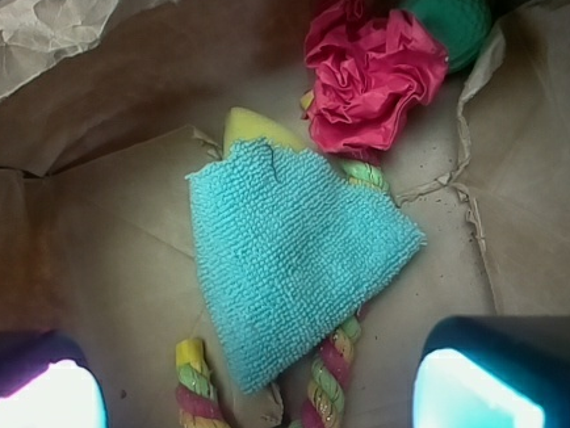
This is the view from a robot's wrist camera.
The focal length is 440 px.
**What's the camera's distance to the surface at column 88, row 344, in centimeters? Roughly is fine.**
21 cm

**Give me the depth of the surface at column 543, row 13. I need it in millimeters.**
180 mm

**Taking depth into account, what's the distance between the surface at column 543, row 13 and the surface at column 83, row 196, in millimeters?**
227 mm

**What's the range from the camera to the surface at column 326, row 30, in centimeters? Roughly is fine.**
16 cm

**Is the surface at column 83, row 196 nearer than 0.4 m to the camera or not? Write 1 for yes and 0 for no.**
1

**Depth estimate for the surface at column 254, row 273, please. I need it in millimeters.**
154 mm

